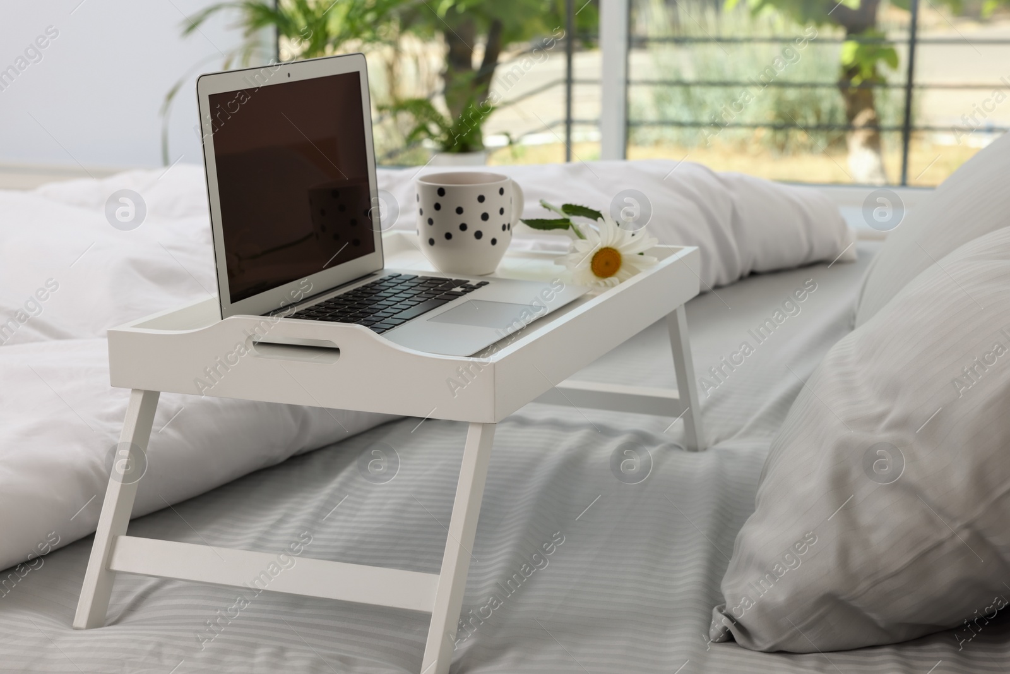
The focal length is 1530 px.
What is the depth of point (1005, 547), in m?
1.123
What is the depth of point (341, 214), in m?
1.421
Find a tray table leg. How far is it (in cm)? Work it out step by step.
Pixel: (114, 510)
Edges: (86, 628), (144, 391)
Size in the image = √((144 - 86)² + (628 - 391)²) = 244 px
True size ≈ 20.0 cm
Depth = focal length · true size / size in the image = 1530 · 20.0 / 244 = 125.4 cm
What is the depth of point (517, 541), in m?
1.365
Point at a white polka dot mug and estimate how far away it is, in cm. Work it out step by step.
Pixel: (467, 219)
Edges: (433, 264), (500, 174)
Size in the image = √((500 - 433)² + (264 - 174)²) = 112 px
True size ≈ 10.8 cm
Depth = focal length · true size / size in the image = 1530 · 10.8 / 112 = 147.5 cm
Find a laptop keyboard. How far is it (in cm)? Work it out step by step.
Pixel: (388, 300)
Edges: (289, 316), (487, 282)
Size in the image = √((487 - 289)² + (316 - 282)²) = 201 px
True size ≈ 18.1 cm
Depth = focal length · true size / size in the image = 1530 · 18.1 / 201 = 137.8 cm
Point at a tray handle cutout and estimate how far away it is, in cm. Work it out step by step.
Pixel: (298, 350)
Edges: (252, 348), (339, 353)
Size in the image = √((339 - 252)² + (353 - 348)²) = 87 px
True size ≈ 7.0 cm
Depth = focal length · true size / size in the image = 1530 · 7.0 / 87 = 123.1 cm
